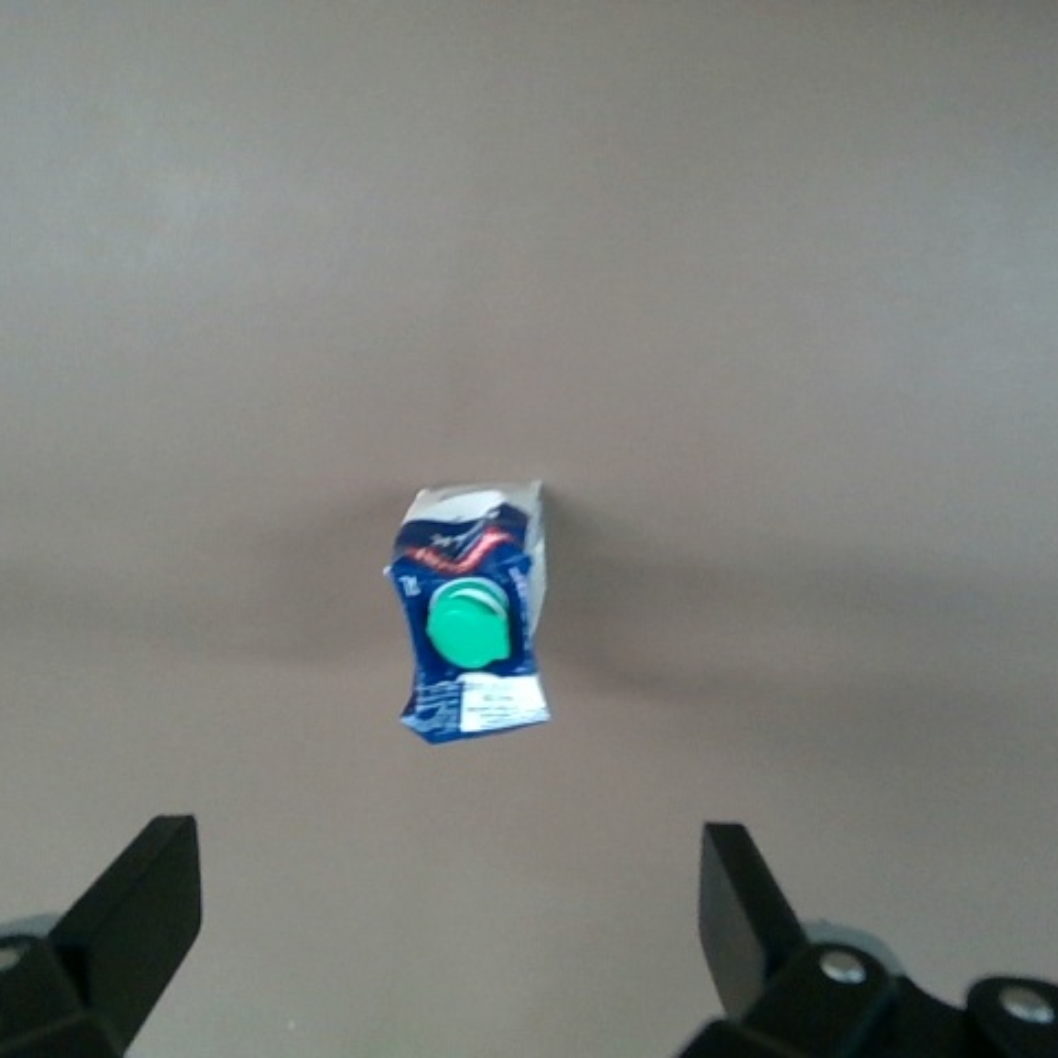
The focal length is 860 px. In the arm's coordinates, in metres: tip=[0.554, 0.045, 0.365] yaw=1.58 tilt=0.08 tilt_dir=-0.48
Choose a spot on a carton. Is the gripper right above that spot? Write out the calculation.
Carton: pixel (470, 616)
Spot straight below the gripper: (499, 600)
Offset right in the picture ~ -0.011 m
Offset up in the picture ~ -0.006 m
Picture right, in the arm's axes = (cos(yaw), sin(yaw)) = (cos(1.58), sin(1.58)) = (-0.009, 1.000)
Picture up, in the arm's axes = (-sin(yaw), cos(yaw)) = (-1.000, -0.009)
Move = offset right * picture right + offset up * picture up = -0.011 * (-0.009, 1.000) + (-0.006) * (-1.000, -0.009) = (0.006, -0.011) m
Target = tip + move = (0.554, 0.045) + (0.006, -0.011) = (0.560, 0.034) m
Length of the move = sqrt(0.006**2 + (-0.011)**2) = 0.013 m
Lined up (within 0.02 m)? 0.013 < 0.02, so yes
